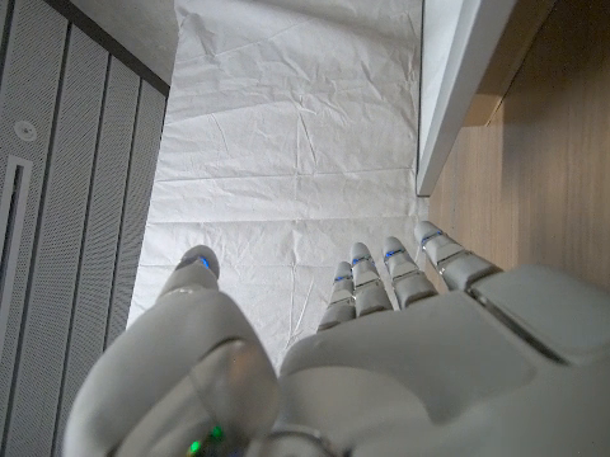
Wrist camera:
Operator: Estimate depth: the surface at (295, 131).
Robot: 80.0 centimetres
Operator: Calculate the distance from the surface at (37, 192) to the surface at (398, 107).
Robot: 147.1 centimetres
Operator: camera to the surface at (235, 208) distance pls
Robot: 81.1 centimetres
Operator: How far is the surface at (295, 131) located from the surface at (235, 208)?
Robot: 26.3 centimetres
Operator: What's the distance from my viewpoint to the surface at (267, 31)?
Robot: 88.5 centimetres
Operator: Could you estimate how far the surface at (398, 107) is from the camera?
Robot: 73.4 centimetres
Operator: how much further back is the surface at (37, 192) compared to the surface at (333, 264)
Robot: 47.9 centimetres
